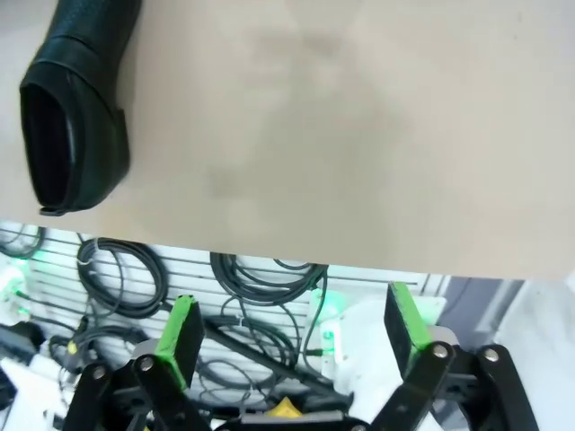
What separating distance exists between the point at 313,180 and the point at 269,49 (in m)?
0.121

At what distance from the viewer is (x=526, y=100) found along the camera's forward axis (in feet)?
0.789

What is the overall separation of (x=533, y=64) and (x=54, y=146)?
1.427ft

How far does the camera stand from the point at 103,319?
579mm

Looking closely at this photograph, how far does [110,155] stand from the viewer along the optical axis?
23.7 cm

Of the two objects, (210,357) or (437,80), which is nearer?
(437,80)

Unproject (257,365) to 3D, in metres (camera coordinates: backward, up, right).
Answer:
(-0.624, -0.290, -0.064)

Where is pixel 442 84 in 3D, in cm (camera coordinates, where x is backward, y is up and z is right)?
(-24.4, 12.2, 13.4)

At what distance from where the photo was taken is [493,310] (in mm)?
1511

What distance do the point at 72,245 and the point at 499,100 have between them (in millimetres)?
667

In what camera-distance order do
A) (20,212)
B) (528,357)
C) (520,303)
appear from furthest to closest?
1. (520,303)
2. (528,357)
3. (20,212)

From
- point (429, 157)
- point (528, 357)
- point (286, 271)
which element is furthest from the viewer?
point (528, 357)

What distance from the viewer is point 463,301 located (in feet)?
4.879

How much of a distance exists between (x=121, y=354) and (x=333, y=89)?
27.57 inches

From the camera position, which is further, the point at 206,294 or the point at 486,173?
the point at 206,294

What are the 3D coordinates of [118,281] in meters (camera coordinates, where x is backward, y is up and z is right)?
(-0.538, -0.105, -0.314)

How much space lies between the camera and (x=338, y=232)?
316 mm

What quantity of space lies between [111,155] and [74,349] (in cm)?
60.1

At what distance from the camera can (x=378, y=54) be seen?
0.237m

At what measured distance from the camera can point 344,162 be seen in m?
0.283

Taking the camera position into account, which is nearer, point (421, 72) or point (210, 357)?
point (421, 72)

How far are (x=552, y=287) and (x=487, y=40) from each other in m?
1.480

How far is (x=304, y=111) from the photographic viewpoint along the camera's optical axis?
26.4cm
